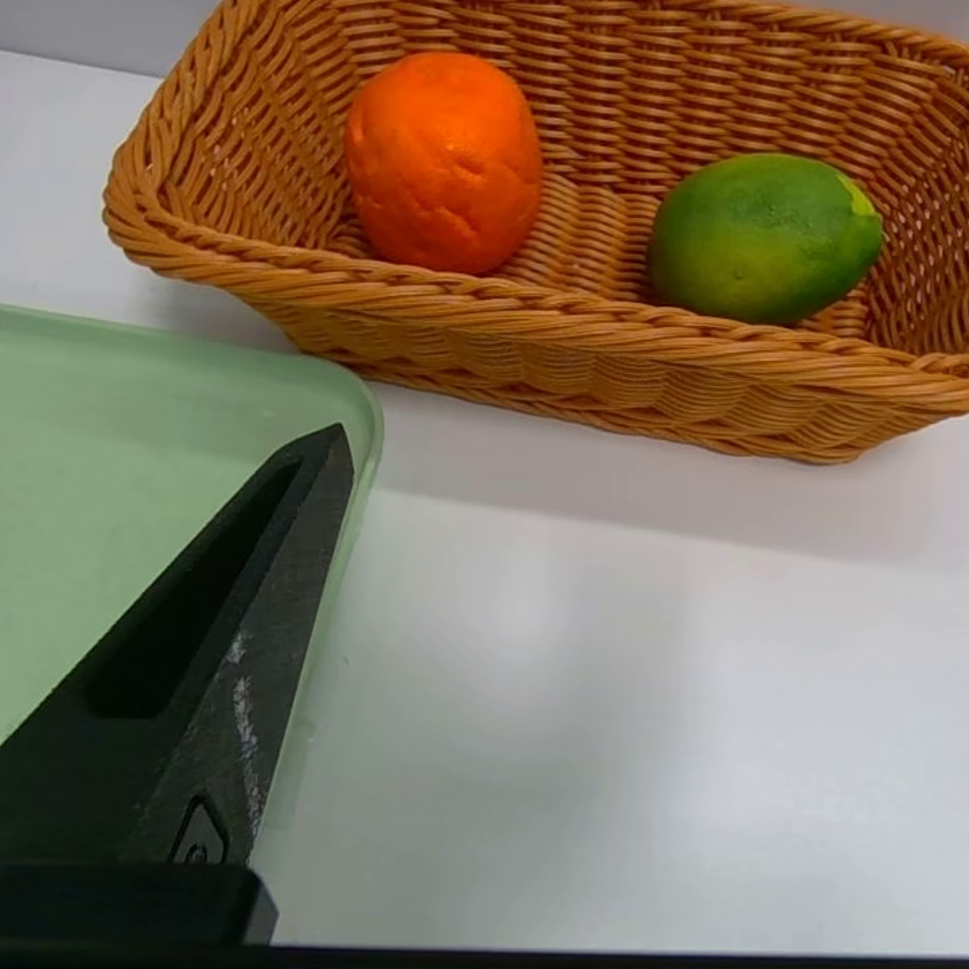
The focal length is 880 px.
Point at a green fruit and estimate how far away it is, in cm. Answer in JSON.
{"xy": [765, 234], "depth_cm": 30.7}
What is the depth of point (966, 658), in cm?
30.9
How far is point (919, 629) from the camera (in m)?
0.31
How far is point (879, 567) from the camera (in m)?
0.33
